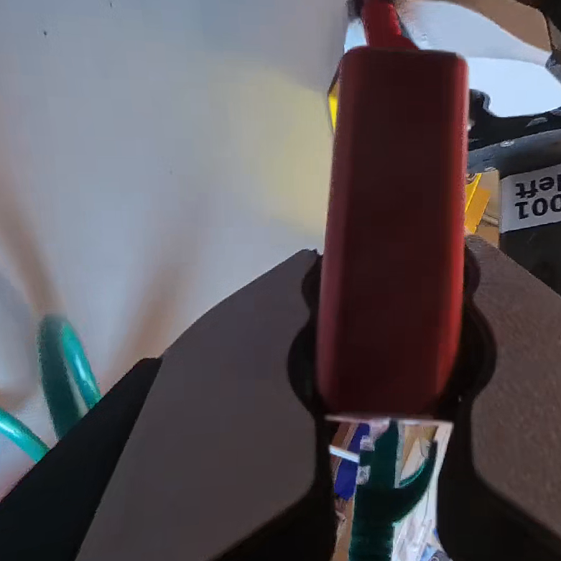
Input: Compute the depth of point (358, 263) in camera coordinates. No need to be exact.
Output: Around 9 cm.
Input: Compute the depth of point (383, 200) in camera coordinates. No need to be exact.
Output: Around 9 cm.
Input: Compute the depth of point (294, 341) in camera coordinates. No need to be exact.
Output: Around 10 cm.
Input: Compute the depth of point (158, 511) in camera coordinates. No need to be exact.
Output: Around 7 cm.
